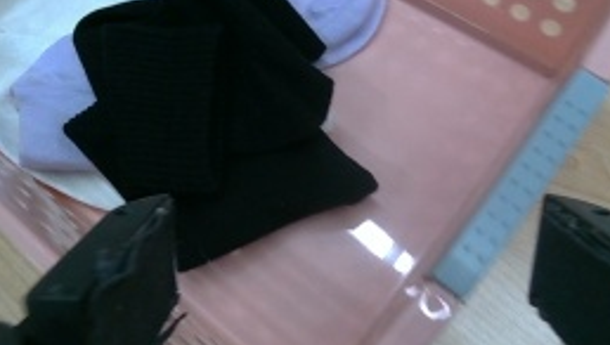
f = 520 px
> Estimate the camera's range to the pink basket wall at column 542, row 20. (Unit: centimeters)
22.5 centimeters
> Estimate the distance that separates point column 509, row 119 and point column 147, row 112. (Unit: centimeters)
16.1 centimeters
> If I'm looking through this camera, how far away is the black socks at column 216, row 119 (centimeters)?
21.9 centimeters
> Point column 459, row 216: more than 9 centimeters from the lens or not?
yes
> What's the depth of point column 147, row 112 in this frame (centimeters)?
22.2 centimeters
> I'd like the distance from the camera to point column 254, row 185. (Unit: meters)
0.219 meters
